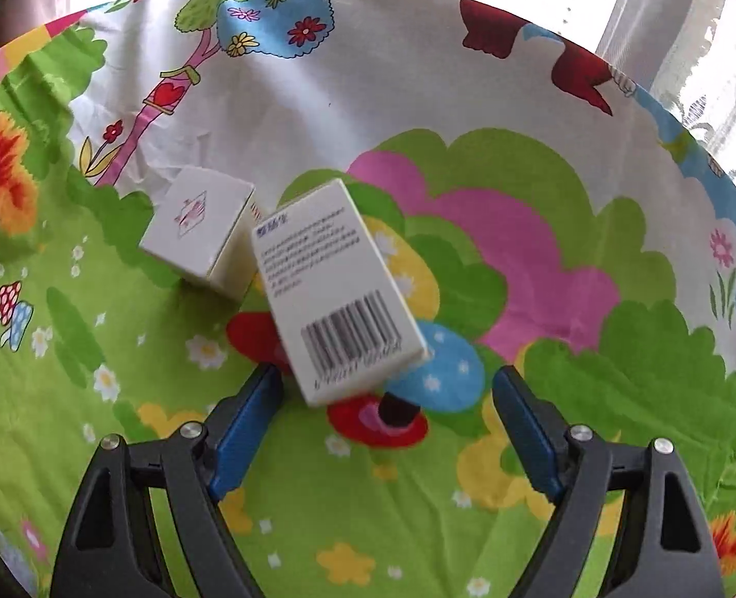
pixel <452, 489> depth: 11 centimetres
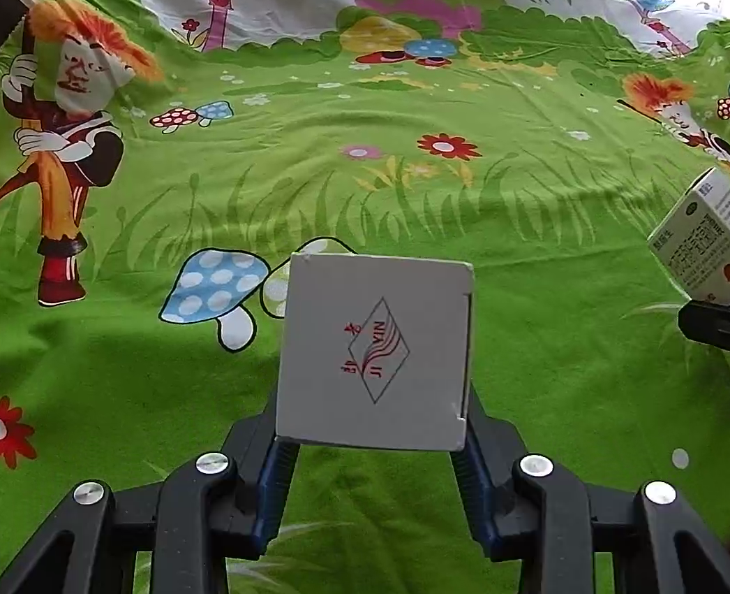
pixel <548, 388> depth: 16 centimetres
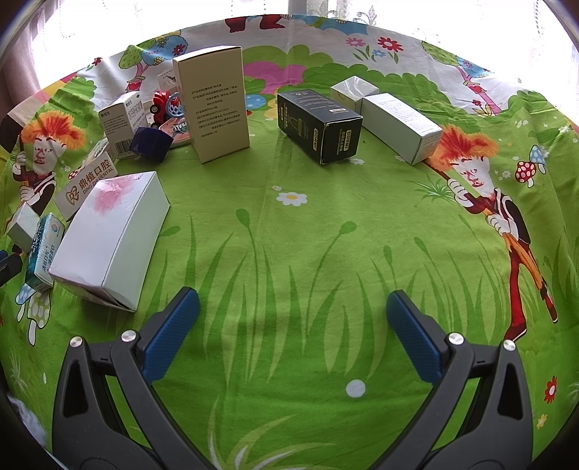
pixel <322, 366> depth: 9 centimetres
